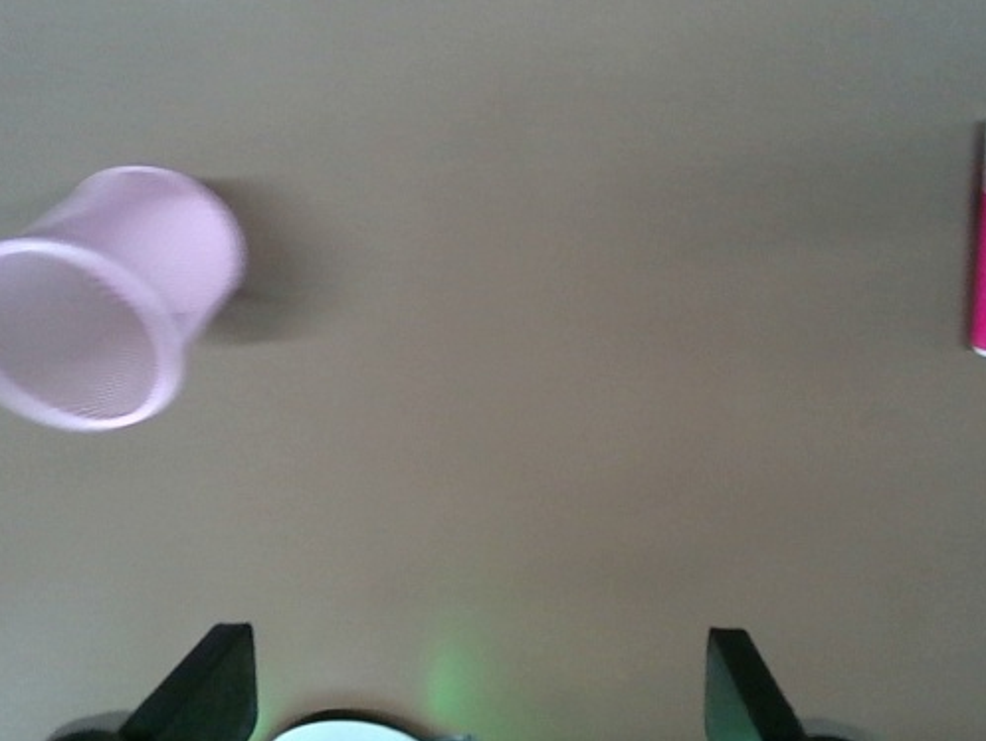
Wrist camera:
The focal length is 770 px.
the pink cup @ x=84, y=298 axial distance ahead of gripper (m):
0.233
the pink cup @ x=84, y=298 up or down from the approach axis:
up
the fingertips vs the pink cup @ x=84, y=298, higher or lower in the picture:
lower
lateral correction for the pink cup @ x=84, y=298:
left
